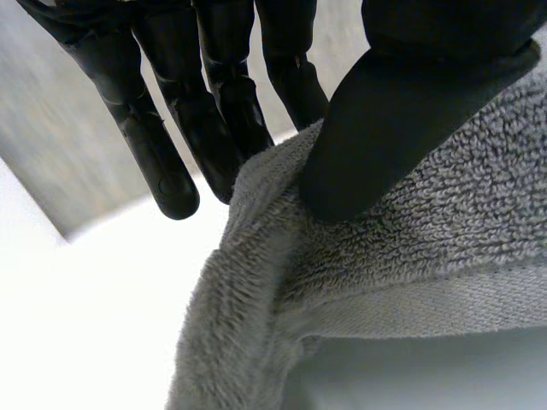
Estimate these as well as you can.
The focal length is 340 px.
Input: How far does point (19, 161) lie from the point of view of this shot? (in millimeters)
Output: 604 mm
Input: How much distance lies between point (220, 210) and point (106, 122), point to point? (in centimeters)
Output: 30.0 cm
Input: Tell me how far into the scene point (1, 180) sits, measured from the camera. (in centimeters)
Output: 54.8 cm
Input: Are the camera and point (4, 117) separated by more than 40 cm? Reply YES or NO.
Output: YES
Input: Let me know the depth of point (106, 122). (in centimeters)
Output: 62.8 cm
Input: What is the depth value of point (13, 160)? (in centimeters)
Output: 60.0 cm
